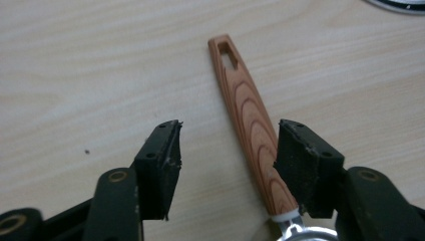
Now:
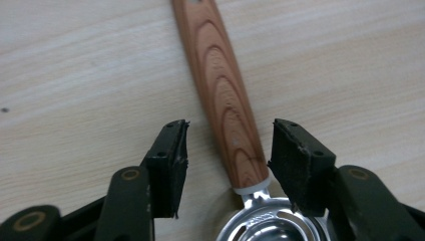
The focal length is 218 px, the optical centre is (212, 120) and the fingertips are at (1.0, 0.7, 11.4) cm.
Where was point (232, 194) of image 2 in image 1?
[270, 225]
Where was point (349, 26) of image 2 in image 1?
[351, 81]
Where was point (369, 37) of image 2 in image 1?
[370, 88]
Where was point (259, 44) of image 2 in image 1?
[282, 97]
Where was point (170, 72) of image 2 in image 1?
[214, 120]
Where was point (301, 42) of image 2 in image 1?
[315, 94]
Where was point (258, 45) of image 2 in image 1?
[281, 98]
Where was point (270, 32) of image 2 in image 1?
[289, 88]
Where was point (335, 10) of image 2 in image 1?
[337, 70]
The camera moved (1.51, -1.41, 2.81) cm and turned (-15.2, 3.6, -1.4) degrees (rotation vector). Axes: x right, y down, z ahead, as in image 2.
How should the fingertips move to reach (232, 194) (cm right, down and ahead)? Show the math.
In image 1: (270, 225)
Lens distortion: small
Without the rotation = (270, 225) rotated by (15.2, -3.6, 1.4) degrees = (250, 161)
Disparity in y = 161 - 194 = -33 px
Pixels from centre = 161 - 120 = 41 px
Depth = (focal length · move down - pixels from centre · move ahead) / disparity = (218 · (-1.41) - 41 · 2.81) / (-33) = (-307.38 - 115.21) / (-33) = -422.59 / (-33) = 12.8 cm
Right of the camera = (x - centre x) · depth / focal length = (232 - 212) · 12.8 / 218 = 1.2 cm
Down from the camera = (y - centre y) · depth / focal length = (194 - 120) · 12.8 / 218 = 4.3 cm
Offset = (right, down, depth) - fingertips = (1.2, 4.3, 12.8) - (1.0, 0.7, 11.4) = (0.2, 3.6, 1.4) cm
Would the fingertips close on that exact spot? no
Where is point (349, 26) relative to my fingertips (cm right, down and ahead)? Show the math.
In image 1: (351, 81)
Lens distortion: small
Without the rotation = (351, 81) rotated by (15.2, -3.6, 1.4) degrees = (345, 23)
Disparity in x = 345 - 349 = -4 px, too small to triangulate
Depth ≈ 12.5 cm
Right of the camera = (x - centre x) · depth / focal length = (349 - 212) · 12.5 / 218 = 7.9 cm
Down from the camera = (y - centre y) · depth / focal length = (26 - 120) · 12.5 / 218 = -5.4 cm
Offset = (right, down, depth) - fingertips = (7.9, -5.4, 12.5) - (1.0, 0.7, 11.4) = (6.9, -6.1, 1.1) cm
Would the fingertips close on that exact spot? no
